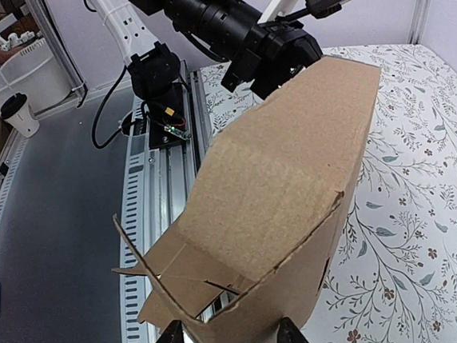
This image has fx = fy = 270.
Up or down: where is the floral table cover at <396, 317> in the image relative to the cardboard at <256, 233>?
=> Down
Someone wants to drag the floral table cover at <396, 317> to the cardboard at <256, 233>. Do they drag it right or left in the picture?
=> Left
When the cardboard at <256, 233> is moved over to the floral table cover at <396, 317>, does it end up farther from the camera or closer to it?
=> Farther
